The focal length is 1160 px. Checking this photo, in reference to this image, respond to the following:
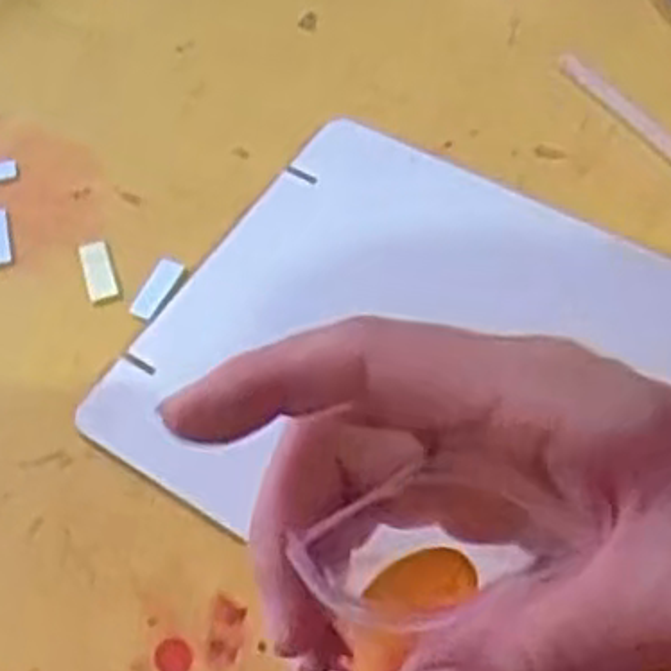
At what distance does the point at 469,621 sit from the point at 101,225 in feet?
0.847

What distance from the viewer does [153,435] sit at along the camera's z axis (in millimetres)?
406

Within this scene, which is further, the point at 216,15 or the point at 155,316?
the point at 216,15

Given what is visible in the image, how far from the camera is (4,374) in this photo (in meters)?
0.430

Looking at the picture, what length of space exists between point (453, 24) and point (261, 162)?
119mm

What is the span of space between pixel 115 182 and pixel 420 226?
12.8 centimetres

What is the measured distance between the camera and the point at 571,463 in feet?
0.881

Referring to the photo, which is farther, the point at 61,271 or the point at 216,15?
the point at 216,15

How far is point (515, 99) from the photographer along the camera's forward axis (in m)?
0.506

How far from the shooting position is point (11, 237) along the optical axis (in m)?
0.461

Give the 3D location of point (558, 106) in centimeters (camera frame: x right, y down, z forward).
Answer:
(9.5, -9.8, 50.3)

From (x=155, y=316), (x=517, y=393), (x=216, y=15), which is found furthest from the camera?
(x=216, y=15)

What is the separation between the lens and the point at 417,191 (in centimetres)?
46.7

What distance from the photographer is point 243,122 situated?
50.0cm

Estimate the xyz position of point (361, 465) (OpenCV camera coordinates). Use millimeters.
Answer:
(6, 30, 282)

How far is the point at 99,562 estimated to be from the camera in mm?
389

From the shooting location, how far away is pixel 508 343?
0.275 meters

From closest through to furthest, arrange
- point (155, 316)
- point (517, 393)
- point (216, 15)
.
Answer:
point (517, 393), point (155, 316), point (216, 15)

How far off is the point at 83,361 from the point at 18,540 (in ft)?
0.234

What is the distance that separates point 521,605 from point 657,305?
208mm

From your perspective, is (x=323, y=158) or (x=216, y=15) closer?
(x=323, y=158)

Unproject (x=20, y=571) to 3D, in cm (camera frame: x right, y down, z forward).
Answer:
(-10.4, 7.8, 38.7)

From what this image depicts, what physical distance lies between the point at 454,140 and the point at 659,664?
0.912 ft
